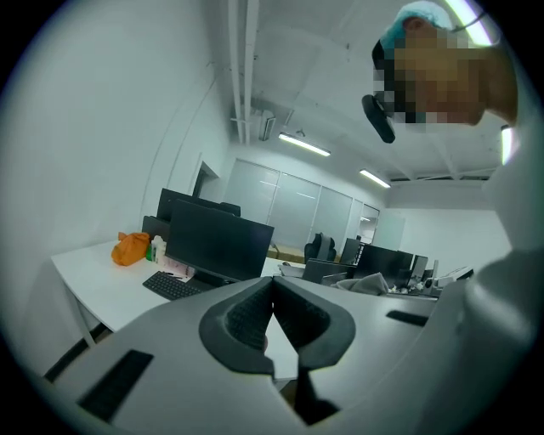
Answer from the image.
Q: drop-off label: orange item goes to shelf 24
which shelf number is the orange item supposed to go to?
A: it should go to shelf 24.
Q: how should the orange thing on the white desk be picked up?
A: gently, with a soft pinch
Q: What depth does the camera see pixel 159,195 at? A rough figure will do. Use a full sentence.
A: The estimated depth of pixel 159,195 from the camera is 4 ft.
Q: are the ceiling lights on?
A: yes, they're on
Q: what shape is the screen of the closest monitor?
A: rectangular
